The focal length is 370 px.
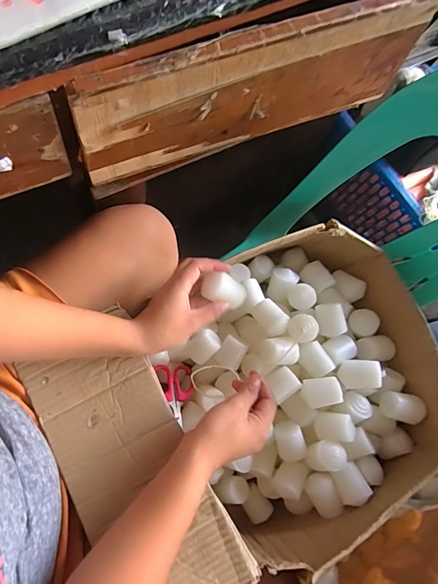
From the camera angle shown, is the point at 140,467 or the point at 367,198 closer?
the point at 140,467

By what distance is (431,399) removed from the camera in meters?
0.545

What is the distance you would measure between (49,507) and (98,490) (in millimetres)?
58

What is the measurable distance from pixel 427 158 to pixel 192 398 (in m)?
0.556

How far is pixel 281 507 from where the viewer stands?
0.554 metres

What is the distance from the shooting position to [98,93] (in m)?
0.336

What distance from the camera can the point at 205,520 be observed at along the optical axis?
0.406 metres

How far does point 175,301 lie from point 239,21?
29.1 centimetres

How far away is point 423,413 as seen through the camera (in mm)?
544

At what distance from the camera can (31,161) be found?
37.1cm

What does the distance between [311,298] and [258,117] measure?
0.257m

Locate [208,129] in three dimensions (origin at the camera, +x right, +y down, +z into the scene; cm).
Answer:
(-2.1, -19.4, 44.7)

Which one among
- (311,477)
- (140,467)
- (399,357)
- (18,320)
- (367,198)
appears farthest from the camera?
(367,198)

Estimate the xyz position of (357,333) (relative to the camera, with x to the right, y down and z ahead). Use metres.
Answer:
(0.189, 0.060, 0.590)

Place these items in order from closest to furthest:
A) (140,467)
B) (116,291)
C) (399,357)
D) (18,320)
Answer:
(18,320), (140,467), (116,291), (399,357)

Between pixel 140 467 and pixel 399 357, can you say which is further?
pixel 399 357

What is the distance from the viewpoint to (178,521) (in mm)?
346

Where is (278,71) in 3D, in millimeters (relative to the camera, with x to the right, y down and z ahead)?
(57, -240, 424)

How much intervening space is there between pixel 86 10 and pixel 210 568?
558 millimetres

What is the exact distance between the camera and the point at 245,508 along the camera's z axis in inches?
21.09

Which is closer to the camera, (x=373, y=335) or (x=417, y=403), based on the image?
(x=417, y=403)

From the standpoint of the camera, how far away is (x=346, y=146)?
1.679ft

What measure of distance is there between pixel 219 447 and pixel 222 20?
0.423 meters
